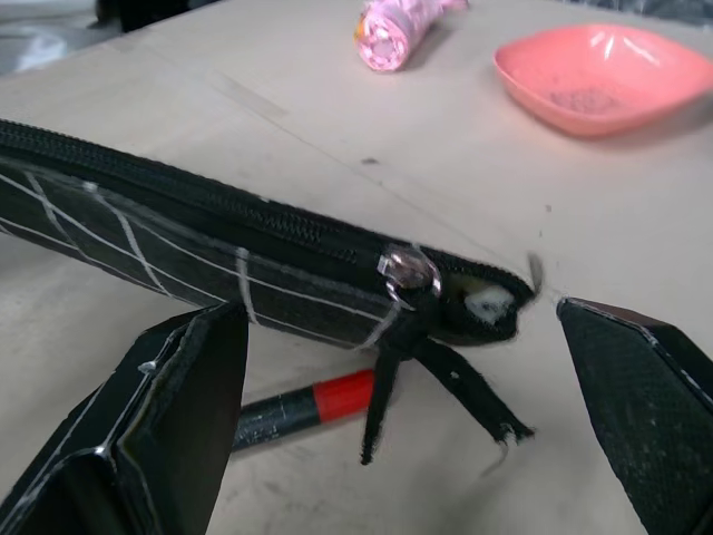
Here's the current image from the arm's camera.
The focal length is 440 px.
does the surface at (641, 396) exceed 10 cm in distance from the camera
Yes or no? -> no
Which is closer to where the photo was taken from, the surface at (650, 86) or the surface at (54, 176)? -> It's the surface at (54, 176).
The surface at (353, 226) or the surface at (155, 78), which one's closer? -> The surface at (353, 226) is in front.
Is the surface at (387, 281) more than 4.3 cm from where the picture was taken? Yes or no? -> yes
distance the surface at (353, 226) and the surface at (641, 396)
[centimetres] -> Just about 6.0 cm.
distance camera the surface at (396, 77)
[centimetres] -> Roughly 41.2 cm from the viewpoint.
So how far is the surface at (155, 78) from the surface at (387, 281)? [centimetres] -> roughly 47.2 cm
